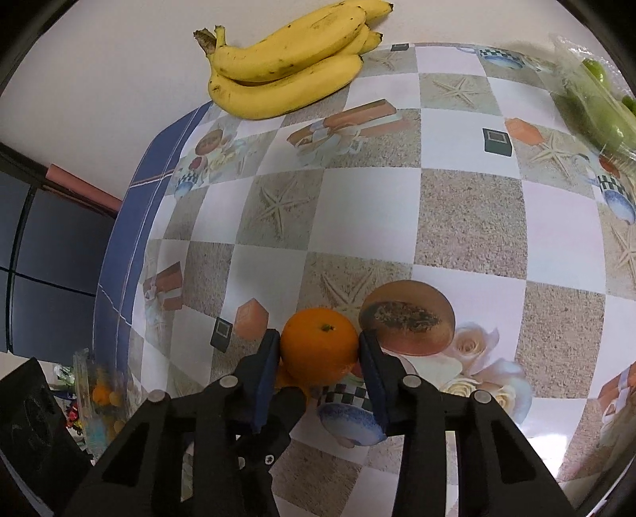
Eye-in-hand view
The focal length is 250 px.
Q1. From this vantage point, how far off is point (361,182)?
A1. ~150 millimeters.

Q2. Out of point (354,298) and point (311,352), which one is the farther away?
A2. Point (354,298).

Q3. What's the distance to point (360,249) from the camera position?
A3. ~141 millimeters.

